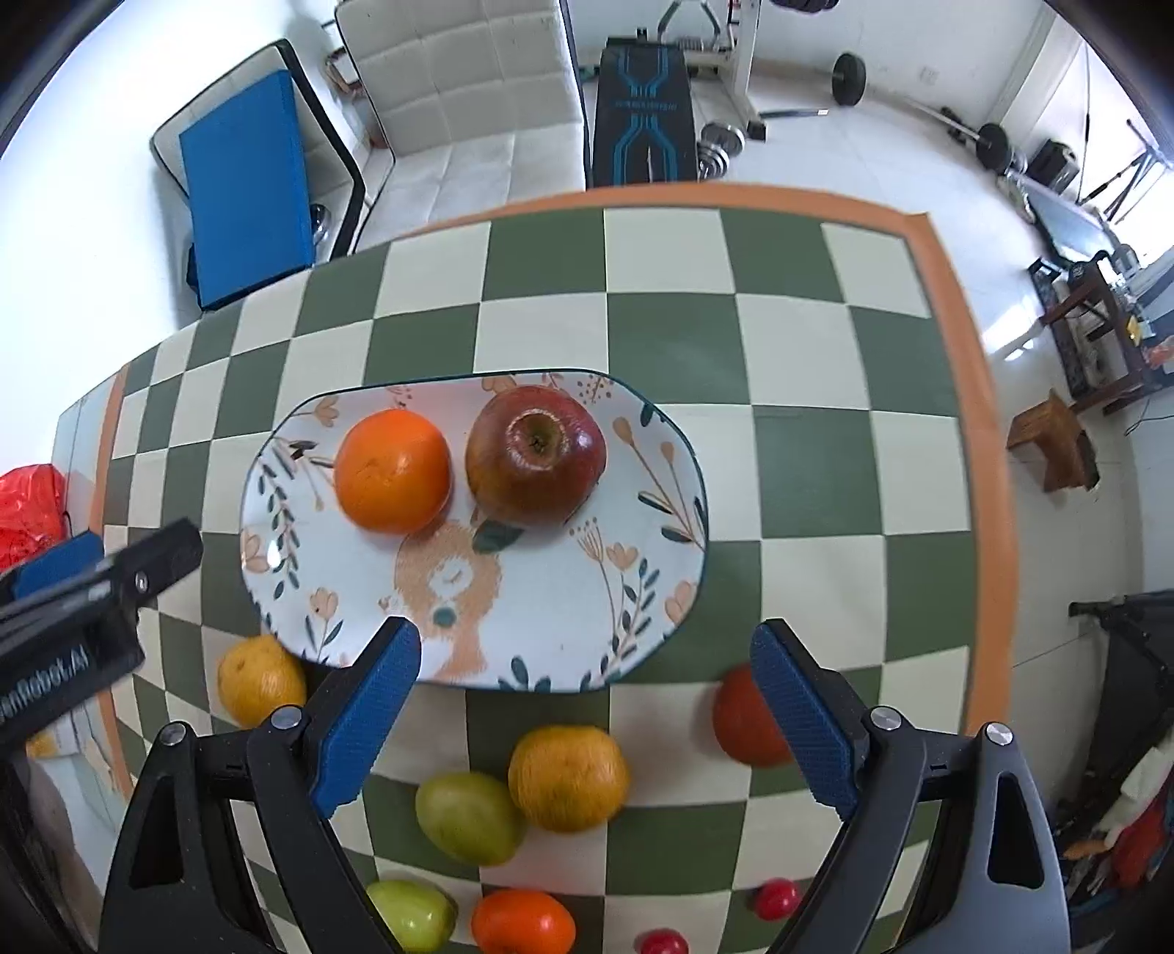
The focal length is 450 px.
Prompt: Could the robot's hand less easily wrap fully around the red apple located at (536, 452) than around the floral plate located at (564, 607)?
Response: No.

Prompt: Along a one-metre shelf, which could you line up fewer of, end to end: the floral plate located at (564, 607) or the red apple?
Response: The floral plate.

